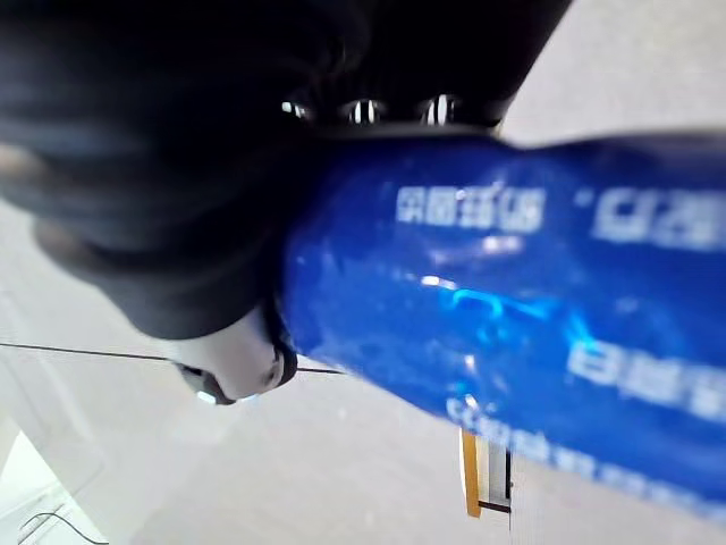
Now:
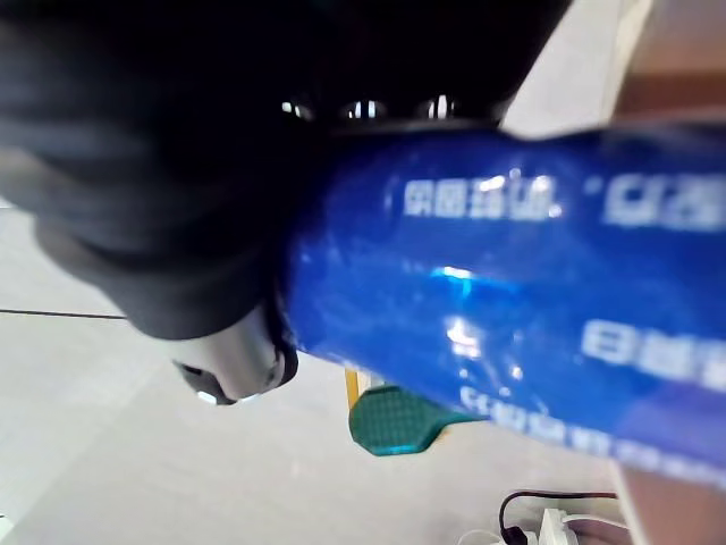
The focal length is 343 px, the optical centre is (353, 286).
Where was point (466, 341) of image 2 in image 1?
moved
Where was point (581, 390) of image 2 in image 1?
moved
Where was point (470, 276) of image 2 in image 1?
moved
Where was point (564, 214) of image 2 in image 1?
moved
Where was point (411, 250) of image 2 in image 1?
moved
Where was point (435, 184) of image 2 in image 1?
moved
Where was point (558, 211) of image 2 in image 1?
moved
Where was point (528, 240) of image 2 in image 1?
moved
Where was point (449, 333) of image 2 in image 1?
moved
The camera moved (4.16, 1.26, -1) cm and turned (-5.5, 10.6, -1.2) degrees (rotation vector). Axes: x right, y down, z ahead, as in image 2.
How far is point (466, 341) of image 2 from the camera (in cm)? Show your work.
Match in image 1: it moved, so can't triangulate
Depth by eye ≈ 5.8 cm
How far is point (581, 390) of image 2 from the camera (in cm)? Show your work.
Match in image 1: it moved, so can't triangulate
Depth by eye ≈ 4.9 cm
